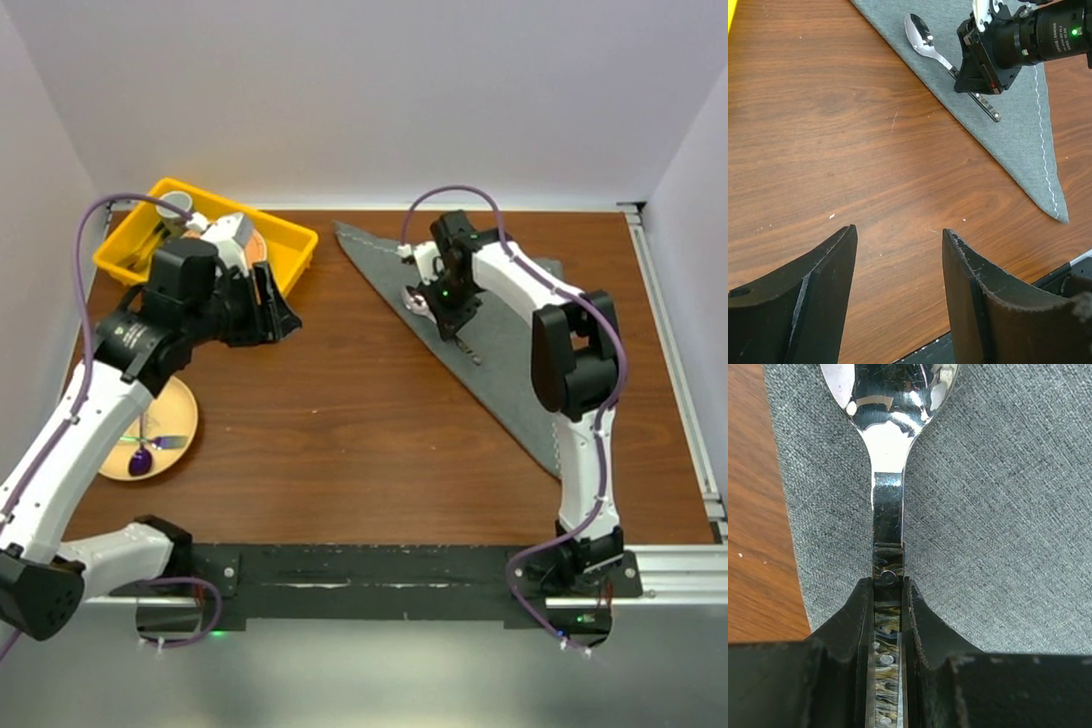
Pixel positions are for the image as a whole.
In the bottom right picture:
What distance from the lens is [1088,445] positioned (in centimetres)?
12.6

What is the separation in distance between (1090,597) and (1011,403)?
0.356 feet

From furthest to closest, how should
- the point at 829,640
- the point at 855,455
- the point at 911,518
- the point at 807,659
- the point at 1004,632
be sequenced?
the point at 1004,632, the point at 911,518, the point at 855,455, the point at 829,640, the point at 807,659

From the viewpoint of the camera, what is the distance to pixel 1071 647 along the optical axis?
0.634ft

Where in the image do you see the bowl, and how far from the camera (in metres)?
(889,371), 0.092 metres

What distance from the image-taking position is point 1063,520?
145 millimetres

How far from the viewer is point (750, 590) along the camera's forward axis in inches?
6.63

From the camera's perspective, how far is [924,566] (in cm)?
15.8

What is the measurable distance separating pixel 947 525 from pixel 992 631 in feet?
0.24

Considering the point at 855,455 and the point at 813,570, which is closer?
the point at 855,455

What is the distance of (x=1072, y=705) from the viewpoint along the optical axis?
0.03m

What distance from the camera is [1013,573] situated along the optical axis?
162 mm

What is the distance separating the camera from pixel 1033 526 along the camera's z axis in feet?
0.48

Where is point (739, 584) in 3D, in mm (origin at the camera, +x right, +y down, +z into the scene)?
(-88, 20, 166)

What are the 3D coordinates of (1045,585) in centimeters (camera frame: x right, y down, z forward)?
(6.7, 1.9, 16.6)

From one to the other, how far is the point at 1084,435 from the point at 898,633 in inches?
4.02

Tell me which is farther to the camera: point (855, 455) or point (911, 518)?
point (911, 518)
